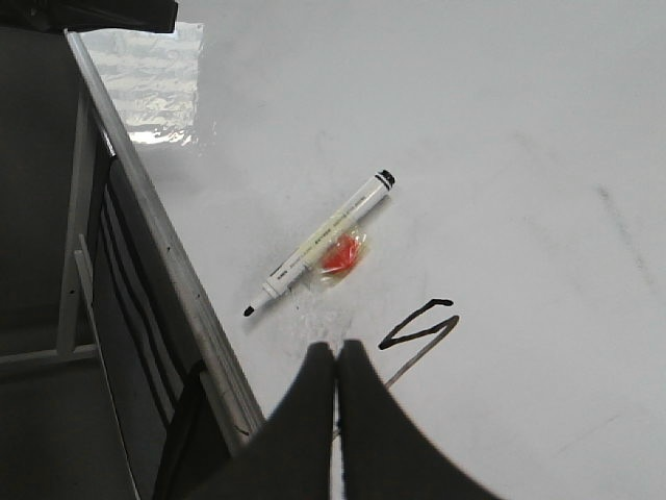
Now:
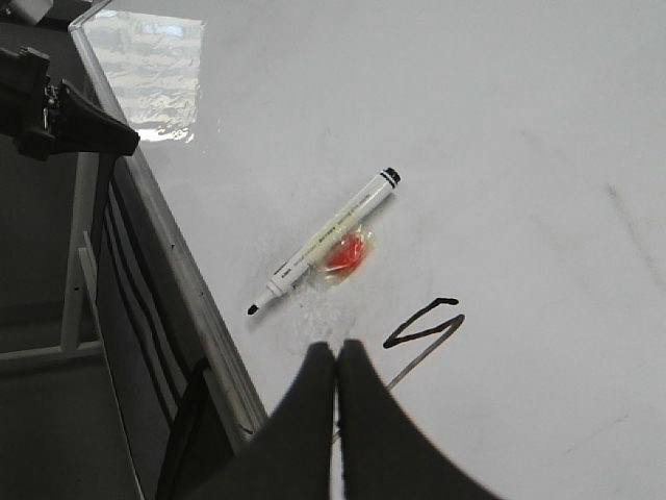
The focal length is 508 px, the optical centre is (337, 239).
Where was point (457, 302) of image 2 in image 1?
[451, 303]
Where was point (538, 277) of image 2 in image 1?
[532, 278]
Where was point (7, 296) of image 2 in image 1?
[3, 299]
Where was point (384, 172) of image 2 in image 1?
[379, 174]
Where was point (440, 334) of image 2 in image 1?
[435, 335]
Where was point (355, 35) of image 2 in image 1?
[350, 39]
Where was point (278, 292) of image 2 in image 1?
[274, 293]
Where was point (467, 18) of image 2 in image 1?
[461, 21]
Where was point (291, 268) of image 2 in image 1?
[287, 270]
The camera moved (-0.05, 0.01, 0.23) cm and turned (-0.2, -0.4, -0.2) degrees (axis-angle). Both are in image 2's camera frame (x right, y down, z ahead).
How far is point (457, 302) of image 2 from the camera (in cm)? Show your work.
In image 1: (451, 303)
Lens distortion: small
With the camera's turn undone = (451, 303) rotated by (0.2, 0.4, 0.2) degrees = (454, 302)
Shift in x = 454 - 457 = -3 px, too small to triangulate
Estimated depth ≈ 30.1 cm
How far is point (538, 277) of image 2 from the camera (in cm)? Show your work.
In image 1: (532, 278)
Lens distortion: small
With the camera's turn undone = (532, 278) rotated by (0.2, 0.4, 0.2) degrees = (536, 277)
Shift in x = 536 - 538 = -2 px, too small to triangulate
Estimated depth ≈ 29.1 cm
